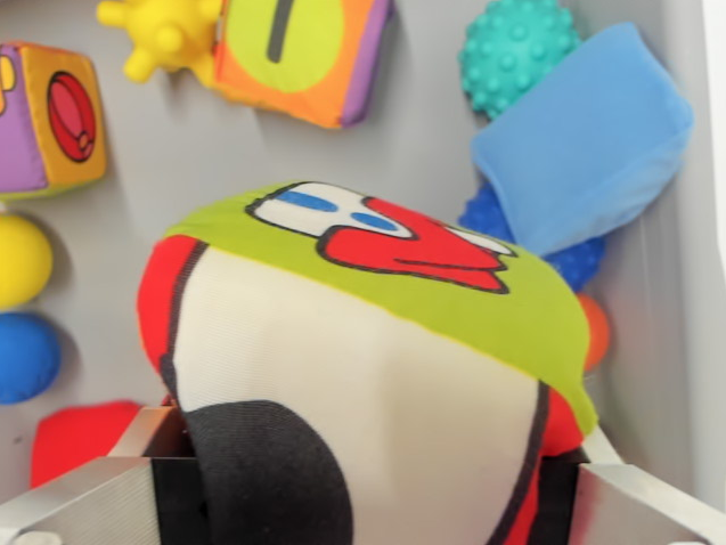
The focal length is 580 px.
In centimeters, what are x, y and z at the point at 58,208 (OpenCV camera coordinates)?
(-20.5, -4.3, 39.5)

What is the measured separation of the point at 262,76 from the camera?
0.301m

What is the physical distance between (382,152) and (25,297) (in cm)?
24.8

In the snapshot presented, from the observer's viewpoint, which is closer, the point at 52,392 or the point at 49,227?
the point at 49,227

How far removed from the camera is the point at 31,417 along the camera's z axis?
0.435 meters

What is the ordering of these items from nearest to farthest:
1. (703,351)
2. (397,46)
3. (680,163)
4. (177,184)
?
(680,163) < (703,351) < (397,46) < (177,184)

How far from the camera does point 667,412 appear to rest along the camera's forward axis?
340 millimetres

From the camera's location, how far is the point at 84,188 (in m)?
0.392

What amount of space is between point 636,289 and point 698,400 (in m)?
0.069

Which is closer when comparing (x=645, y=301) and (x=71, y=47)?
(x=645, y=301)

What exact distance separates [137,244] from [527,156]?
0.870ft

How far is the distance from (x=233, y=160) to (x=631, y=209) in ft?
0.804

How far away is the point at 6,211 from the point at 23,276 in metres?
0.058

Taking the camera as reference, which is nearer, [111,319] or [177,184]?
[177,184]

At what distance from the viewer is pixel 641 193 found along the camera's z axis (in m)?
0.276

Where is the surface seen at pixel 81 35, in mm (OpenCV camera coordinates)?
(-175, -147, 366)

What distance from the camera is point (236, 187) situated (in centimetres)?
39.1

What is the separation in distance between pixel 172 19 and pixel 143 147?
101 millimetres

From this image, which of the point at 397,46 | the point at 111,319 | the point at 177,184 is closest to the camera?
the point at 397,46

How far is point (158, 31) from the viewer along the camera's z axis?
0.306 meters

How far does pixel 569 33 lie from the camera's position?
0.314 meters

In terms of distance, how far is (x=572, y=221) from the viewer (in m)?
0.279

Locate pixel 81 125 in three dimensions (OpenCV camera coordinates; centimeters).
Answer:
(-16.9, -8.8, 35.3)
